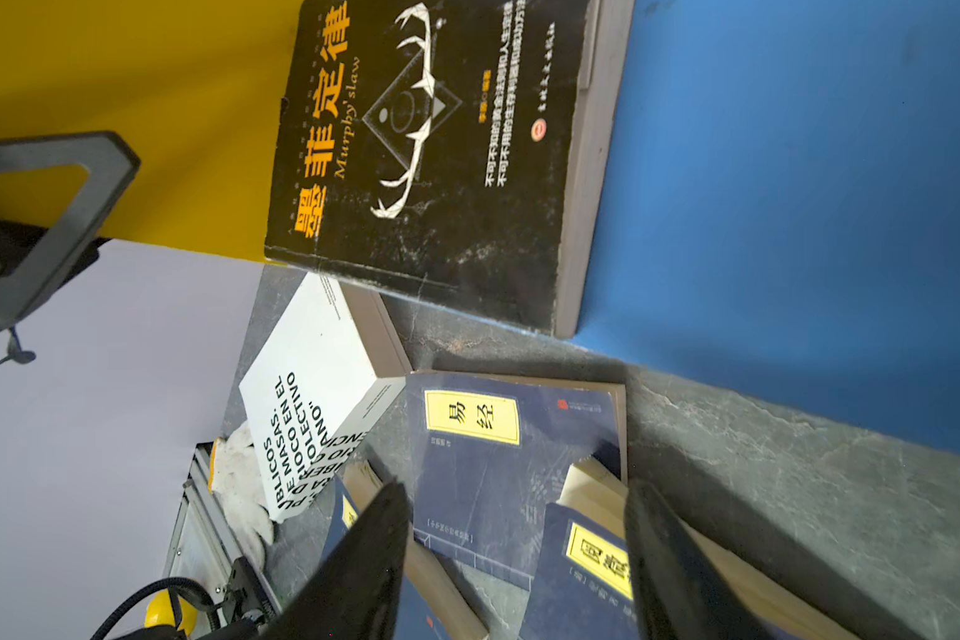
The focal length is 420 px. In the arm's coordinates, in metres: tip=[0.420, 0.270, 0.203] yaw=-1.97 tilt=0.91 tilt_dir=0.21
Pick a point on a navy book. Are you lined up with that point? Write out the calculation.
Navy book: at (497, 436)
Where the gripper would land if lowered straight down: (705, 428)
Gap right in the picture ~ -0.145 m
Gap up in the picture ~ -0.012 m
Picture right, in the arm's axes = (cos(yaw), sin(yaw)) = (cos(-1.97), sin(-1.97)) = (-0.389, -0.921)
Picture up, in the arm's axes = (-sin(yaw), cos(yaw)) = (0.921, -0.389)
Move = gap right * picture right + gap up * picture up = -0.145 * (-0.389, -0.921) + (-0.012) * (0.921, -0.389) = (0.045, 0.138) m
New position = tip + move = (0.420, 0.270) + (0.045, 0.138) = (0.465, 0.408) m
Length of the move = sqrt(0.045**2 + 0.138**2) = 0.145 m
Lined up (within 0.02 m)? 0.145 >= 0.02, so no
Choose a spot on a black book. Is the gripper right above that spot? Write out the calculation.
Black book: at (459, 60)
Where the gripper would land if lowered straight down: (705, 428)
Gap right in the picture ~ -0.035 m
Gap up in the picture ~ 0.137 m
Picture right, in the arm's axes = (cos(yaw), sin(yaw)) = (cos(-1.97), sin(-1.97)) = (-0.389, -0.921)
Picture up, in the arm's axes = (-sin(yaw), cos(yaw)) = (0.921, -0.389)
Move = gap right * picture right + gap up * picture up = -0.035 * (-0.389, -0.921) + 0.137 * (0.921, -0.389) = (0.140, -0.021) m
New position = tip + move = (0.420, 0.270) + (0.140, -0.021) = (0.560, 0.249) m
Length of the move = sqrt(0.140**2 + (-0.021)**2) = 0.142 m
Lined up (within 0.02 m)? 0.142 >= 0.02, so no
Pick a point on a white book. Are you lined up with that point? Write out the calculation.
White book: at (321, 381)
Where the gripper would land if lowered straight down: (705, 428)
Gap right in the picture ~ -0.334 m
Gap up in the picture ~ 0.026 m
Picture right, in the arm's axes = (cos(yaw), sin(yaw)) = (cos(-1.97), sin(-1.97)) = (-0.389, -0.921)
Picture up, in the arm's axes = (-sin(yaw), cos(yaw)) = (0.921, -0.389)
Move = gap right * picture right + gap up * picture up = -0.334 * (-0.389, -0.921) + 0.026 * (0.921, -0.389) = (0.154, 0.298) m
New position = tip + move = (0.420, 0.270) + (0.154, 0.298) = (0.574, 0.568) m
Length of the move = sqrt(0.154**2 + 0.298**2) = 0.335 m
Lined up (within 0.02 m)? 0.335 >= 0.02, so no
